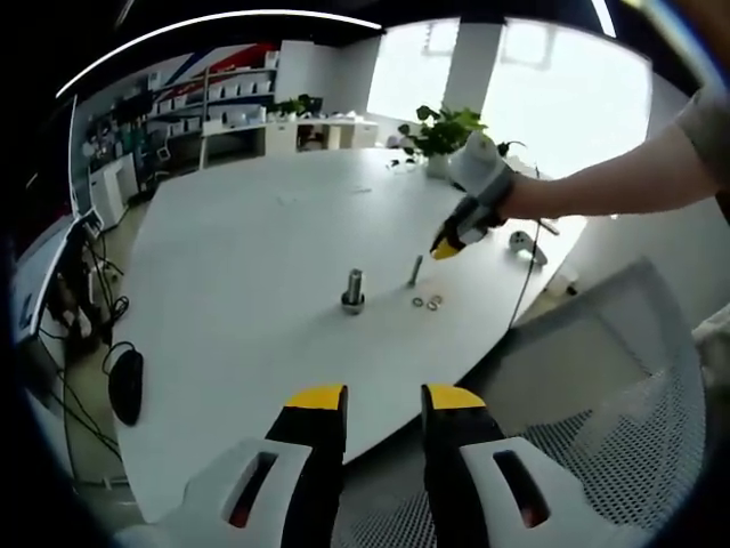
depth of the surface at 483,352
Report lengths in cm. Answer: It's 33.2 centimetres away.
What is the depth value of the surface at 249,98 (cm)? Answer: Its depth is about 324.2 centimetres.
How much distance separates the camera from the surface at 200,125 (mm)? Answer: About 2969 millimetres.
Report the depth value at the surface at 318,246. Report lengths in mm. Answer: Close to 465 millimetres.
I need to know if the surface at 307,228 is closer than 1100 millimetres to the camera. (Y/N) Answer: Y
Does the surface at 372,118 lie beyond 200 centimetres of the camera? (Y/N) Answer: Y
